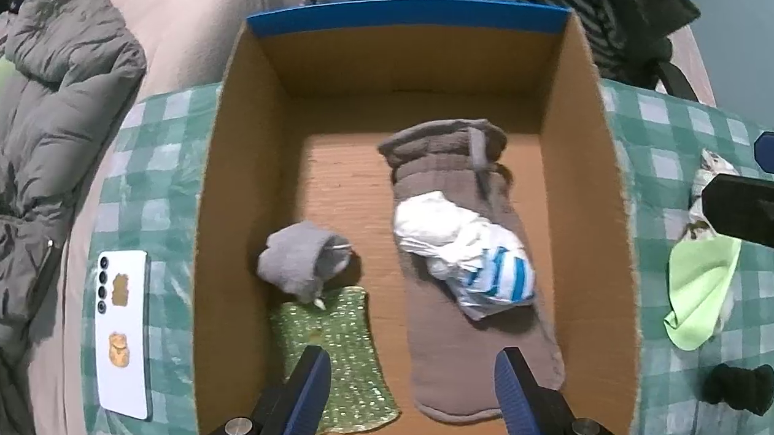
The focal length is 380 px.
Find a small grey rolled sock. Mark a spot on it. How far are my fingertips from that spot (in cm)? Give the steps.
Where the fingertips would meet: pixel (409, 354), depth: about 13.1 cm
Small grey rolled sock: pixel (302, 261), depth: about 23.6 cm
Forward = object depth - fingertip depth = 23.6 - 13.1 = 10.5 cm
Right of the fingertips: about -6.9 cm
Down from the fingertips: about -3.2 cm
Straight-line distance = sqrt(forward^2 + right^2 + down^2) = sqrt(10.5^2 + (-6.9)^2 + (-3.2)^2) = 13.0 cm
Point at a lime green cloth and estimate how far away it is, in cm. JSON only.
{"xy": [701, 290], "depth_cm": 26.3}
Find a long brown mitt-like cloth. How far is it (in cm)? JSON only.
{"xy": [474, 345], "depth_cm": 24.6}
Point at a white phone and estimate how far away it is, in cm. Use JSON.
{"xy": [123, 334], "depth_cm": 27.5}
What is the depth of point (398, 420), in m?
0.265
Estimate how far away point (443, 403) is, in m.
0.248
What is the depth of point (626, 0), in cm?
33.3
